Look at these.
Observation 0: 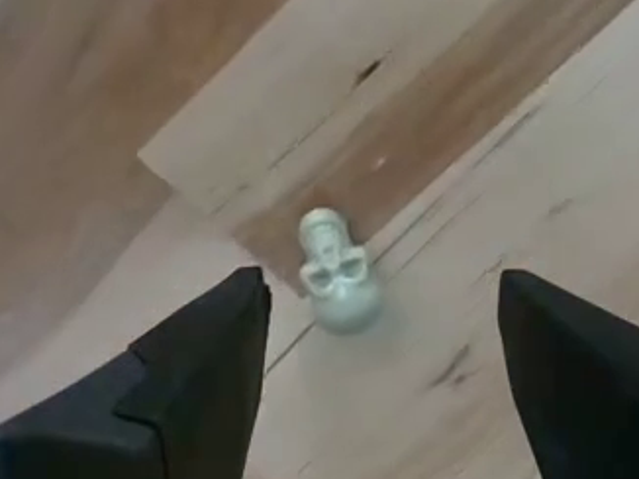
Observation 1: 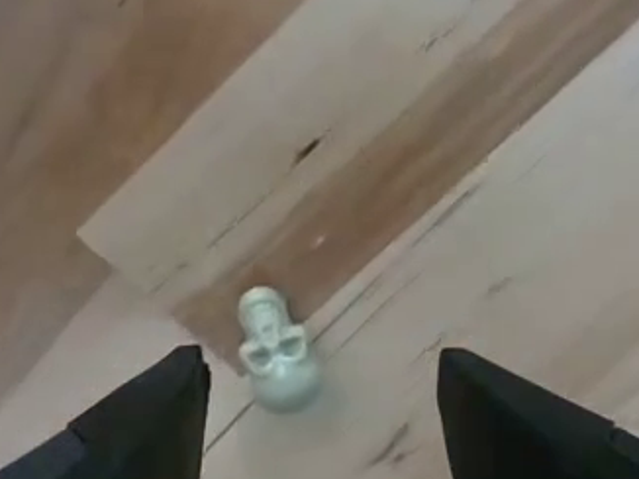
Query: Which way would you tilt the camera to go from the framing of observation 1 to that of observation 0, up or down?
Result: down
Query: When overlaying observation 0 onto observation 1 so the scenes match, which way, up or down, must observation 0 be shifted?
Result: down
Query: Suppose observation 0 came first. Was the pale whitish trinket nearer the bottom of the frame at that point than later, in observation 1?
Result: no
